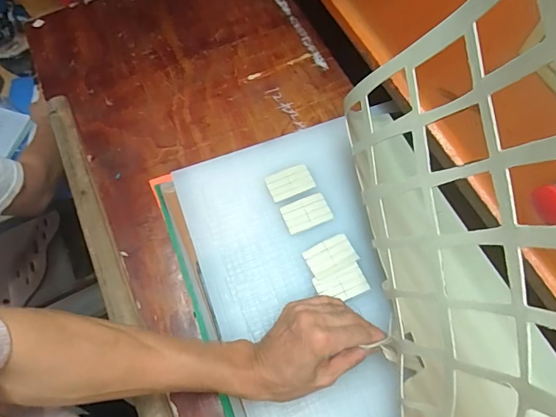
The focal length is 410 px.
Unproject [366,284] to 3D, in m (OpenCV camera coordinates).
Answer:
(0.104, 0.089, 0.484)

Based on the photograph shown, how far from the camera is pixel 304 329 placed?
0.378m

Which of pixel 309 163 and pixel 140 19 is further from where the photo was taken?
pixel 140 19

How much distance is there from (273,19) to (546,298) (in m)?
0.587

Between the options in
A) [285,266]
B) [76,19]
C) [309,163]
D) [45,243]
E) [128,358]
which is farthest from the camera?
[45,243]

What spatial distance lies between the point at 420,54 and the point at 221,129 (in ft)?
1.195

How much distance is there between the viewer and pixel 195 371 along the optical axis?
15.01 inches

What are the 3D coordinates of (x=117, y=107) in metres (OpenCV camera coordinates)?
(-0.252, -0.158, 0.645)

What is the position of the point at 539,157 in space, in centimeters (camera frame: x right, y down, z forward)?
(14.2, -2.8, 22.6)

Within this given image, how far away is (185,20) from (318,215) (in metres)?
0.442

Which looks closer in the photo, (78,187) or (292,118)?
(78,187)

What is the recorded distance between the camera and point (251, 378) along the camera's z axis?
0.390 meters

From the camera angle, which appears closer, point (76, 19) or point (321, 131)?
point (321, 131)

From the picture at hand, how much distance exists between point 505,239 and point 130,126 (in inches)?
21.24

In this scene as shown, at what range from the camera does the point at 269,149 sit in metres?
0.564

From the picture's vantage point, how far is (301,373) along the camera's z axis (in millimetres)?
383

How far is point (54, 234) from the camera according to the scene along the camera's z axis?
129.2cm

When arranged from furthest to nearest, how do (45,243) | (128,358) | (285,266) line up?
1. (45,243)
2. (285,266)
3. (128,358)

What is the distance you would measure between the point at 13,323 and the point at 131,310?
0.586 feet

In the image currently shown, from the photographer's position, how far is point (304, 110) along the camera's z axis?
641 mm

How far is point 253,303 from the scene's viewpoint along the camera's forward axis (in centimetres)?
47.8

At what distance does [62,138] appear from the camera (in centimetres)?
59.8

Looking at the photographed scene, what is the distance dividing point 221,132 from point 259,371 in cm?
36.5
